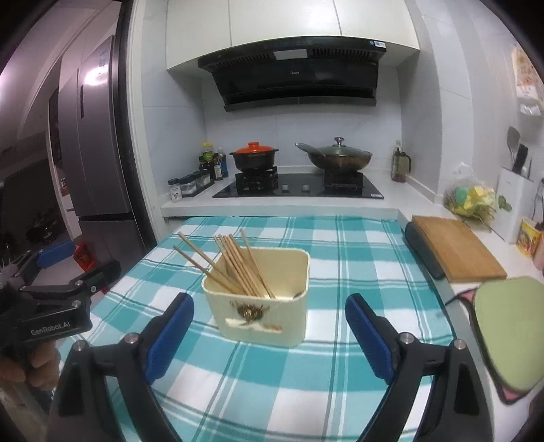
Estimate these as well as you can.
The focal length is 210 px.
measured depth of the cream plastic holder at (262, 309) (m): 0.280
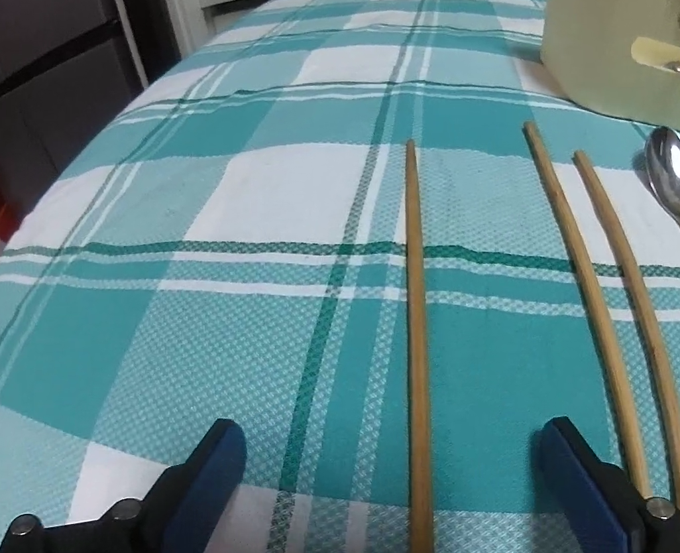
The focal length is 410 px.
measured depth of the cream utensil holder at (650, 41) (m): 0.175
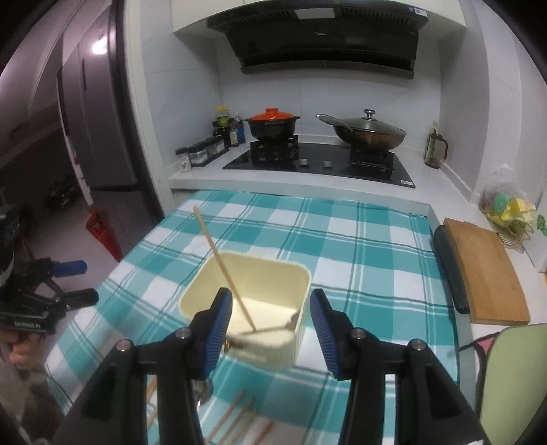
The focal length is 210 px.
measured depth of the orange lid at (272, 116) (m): 0.786
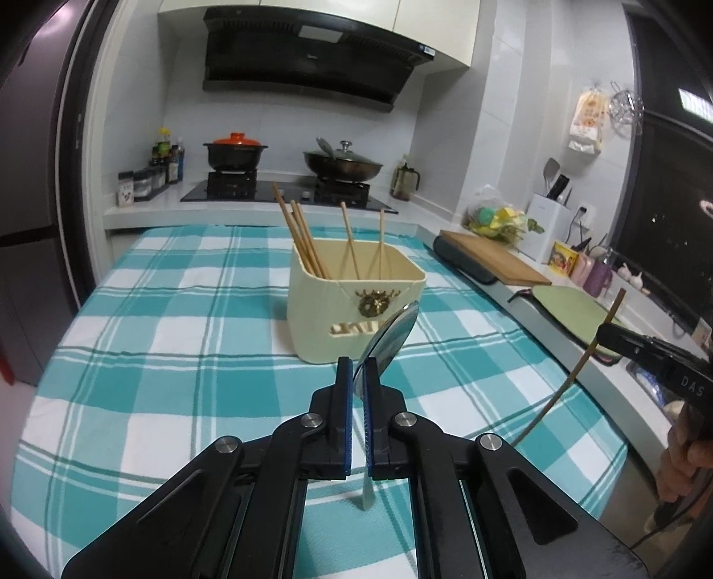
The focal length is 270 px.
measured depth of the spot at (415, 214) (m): 1.050
